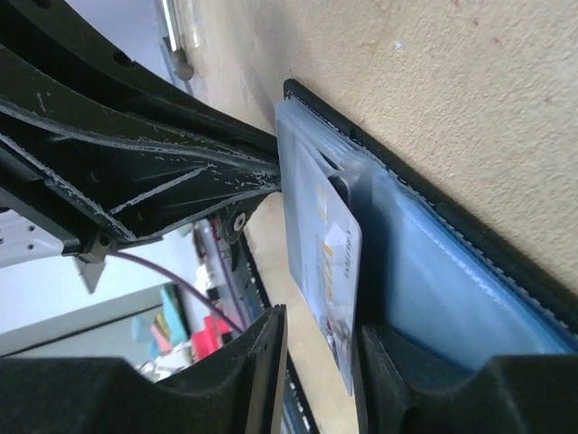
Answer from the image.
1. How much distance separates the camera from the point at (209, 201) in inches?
Its depth is about 7.5 inches.
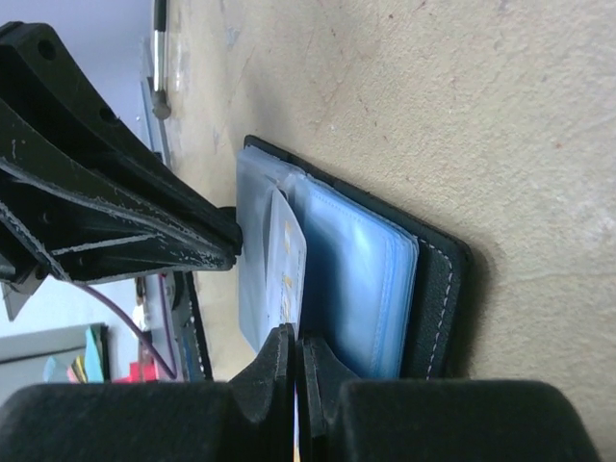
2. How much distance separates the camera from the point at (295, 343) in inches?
Its depth is about 4.7 inches.
